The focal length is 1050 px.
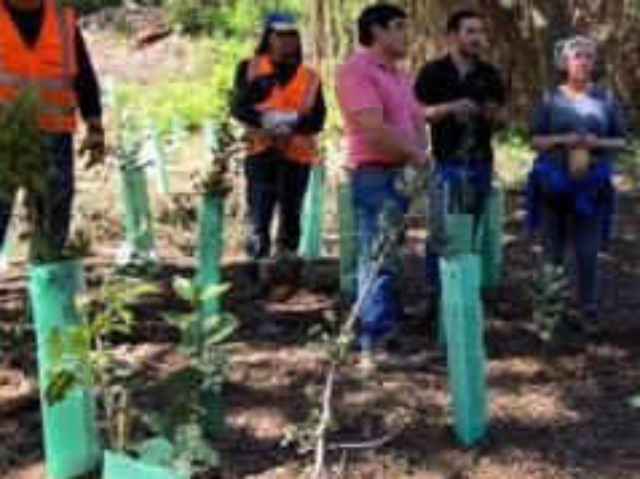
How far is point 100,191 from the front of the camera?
9.03m

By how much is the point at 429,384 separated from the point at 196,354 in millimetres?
1900

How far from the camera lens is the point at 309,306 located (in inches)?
224

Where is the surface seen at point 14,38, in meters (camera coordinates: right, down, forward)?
(-1.15, -0.78, 4.40)

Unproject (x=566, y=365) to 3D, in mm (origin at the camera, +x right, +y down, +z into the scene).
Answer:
(1160, 598, 4864)

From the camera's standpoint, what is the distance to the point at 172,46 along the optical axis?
18.7 m

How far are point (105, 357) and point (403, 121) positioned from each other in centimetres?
231

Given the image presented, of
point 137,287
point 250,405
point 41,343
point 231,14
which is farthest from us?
point 231,14

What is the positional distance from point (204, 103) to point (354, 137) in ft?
33.7

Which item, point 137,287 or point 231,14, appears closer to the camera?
point 137,287

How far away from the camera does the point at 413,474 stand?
351 cm

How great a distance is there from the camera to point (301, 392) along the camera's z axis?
4265 mm

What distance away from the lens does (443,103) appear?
5.24 meters

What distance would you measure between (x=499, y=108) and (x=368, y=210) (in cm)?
107

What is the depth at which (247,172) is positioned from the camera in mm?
5919

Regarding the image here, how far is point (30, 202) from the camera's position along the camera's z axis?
3.49 m

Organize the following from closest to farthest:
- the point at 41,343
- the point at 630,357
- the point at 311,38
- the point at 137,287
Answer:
the point at 137,287, the point at 41,343, the point at 630,357, the point at 311,38

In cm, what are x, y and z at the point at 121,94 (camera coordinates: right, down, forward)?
(-266, -201, 1547)

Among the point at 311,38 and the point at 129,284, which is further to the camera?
the point at 311,38

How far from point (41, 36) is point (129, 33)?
15555 mm

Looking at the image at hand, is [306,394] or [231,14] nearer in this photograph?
[306,394]

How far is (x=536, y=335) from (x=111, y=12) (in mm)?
16442

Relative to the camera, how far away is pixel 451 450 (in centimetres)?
370
